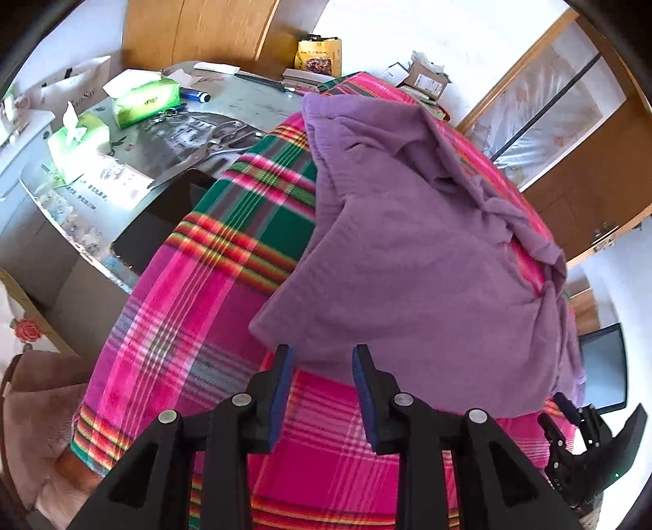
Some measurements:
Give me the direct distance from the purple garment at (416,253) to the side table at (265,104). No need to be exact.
48 cm
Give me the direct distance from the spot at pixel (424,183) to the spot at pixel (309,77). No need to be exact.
115 cm
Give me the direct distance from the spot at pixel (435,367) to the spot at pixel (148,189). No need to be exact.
38 cm
